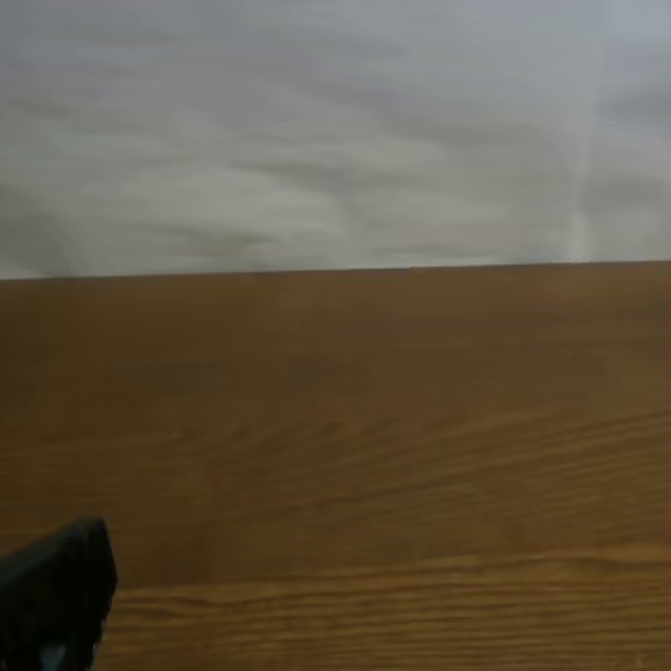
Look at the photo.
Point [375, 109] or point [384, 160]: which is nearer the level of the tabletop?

Point [384, 160]

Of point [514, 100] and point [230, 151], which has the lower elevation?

Point [230, 151]

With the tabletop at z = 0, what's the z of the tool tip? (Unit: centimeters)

17.4cm

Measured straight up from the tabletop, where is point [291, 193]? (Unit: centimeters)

8.1cm

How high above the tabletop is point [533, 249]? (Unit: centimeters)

1.6cm

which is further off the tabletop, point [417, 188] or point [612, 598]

Point [417, 188]

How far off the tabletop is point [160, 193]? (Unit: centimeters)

8.3cm

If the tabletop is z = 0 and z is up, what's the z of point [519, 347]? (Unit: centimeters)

0.0cm

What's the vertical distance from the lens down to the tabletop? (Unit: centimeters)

25.3cm

